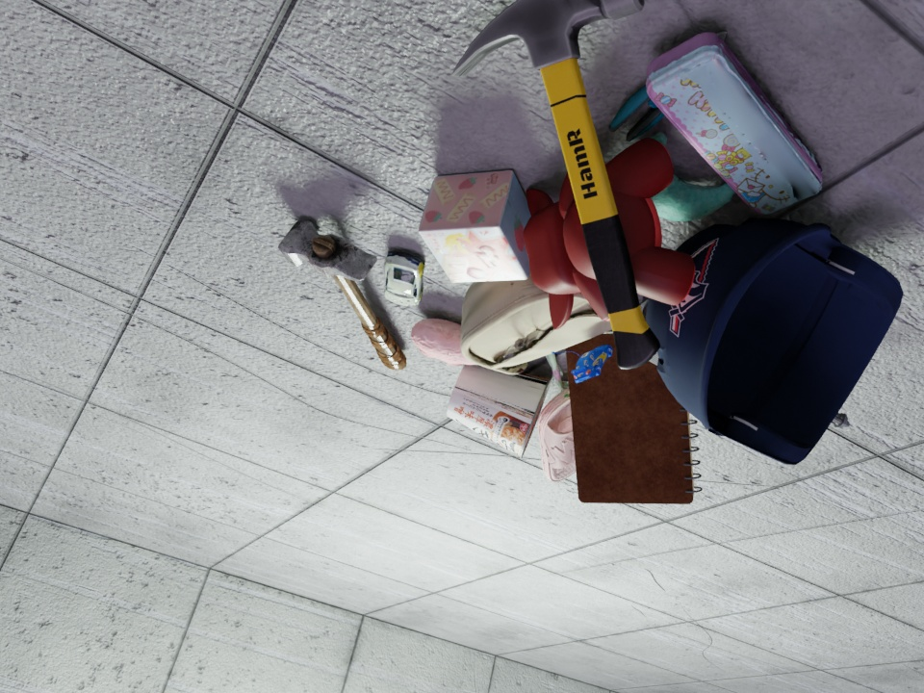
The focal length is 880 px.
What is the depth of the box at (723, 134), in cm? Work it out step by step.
Edge pixels: (672, 48), (793, 205)
Physical span parallel to the image plane ≈ 17.8 cm
Span in the image = √((793 - 672)² + (205 - 48)²) = 198 px
Distance from the camera = focal length × physical span / span in the image = 880 × 17.8 / 198 = 79.1 cm
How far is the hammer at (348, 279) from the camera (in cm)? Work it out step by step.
Edge pixels: (285, 234), (405, 366)
Physical span parallel to the image plane ≈ 23.3 cm
Span in the image = √((405 - 285)² + (366 - 234)²) = 178 px
Distance from the camera = focal length × physical span / span in the image = 880 × 23.3 / 178 = 115.2 cm
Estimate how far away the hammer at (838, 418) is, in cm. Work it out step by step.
Edge pixels: (644, 312), (851, 424)
Physical span parallel to the image plane ≈ 28.4 cm
Span in the image = √((851 - 644)² + (424 - 312)²) = 235 px
Distance from the camera = focal length × physical span / span in the image = 880 × 28.4 / 235 = 106.3 cm
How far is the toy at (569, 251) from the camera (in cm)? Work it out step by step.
Edge pixels: (640, 140), (675, 304)
Physical span parallel to the image plane ≈ 16.5 cm
Span in the image = √((675 - 640)² + (304 - 140)²) = 168 px
Distance from the camera = focal length × physical span / span in the image = 880 × 16.5 / 168 = 86.4 cm
